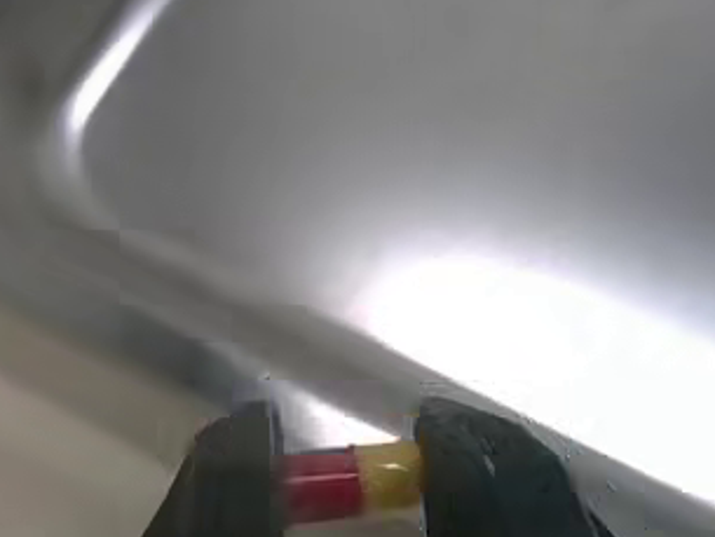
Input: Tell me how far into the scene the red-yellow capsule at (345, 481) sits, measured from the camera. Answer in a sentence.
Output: Looking through the camera, the red-yellow capsule at (345, 481) is about 93 mm away.
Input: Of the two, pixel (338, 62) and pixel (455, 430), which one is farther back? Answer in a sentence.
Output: Seen from the camera, of pixel (338, 62) and pixel (455, 430) the further one is pixel (338, 62).
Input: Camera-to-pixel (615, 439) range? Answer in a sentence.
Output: From where the picture was taken, pixel (615, 439) is about 161 mm away.
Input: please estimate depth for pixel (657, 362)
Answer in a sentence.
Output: From the viewpoint of this photo, pixel (657, 362) is 166 mm away.
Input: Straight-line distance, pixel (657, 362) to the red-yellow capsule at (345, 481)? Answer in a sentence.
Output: Measured in 3D, the distance from pixel (657, 362) to the red-yellow capsule at (345, 481) is 91 mm.
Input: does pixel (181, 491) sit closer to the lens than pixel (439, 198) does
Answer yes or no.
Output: yes
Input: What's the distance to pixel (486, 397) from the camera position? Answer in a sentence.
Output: Looking through the camera, pixel (486, 397) is about 164 mm away.
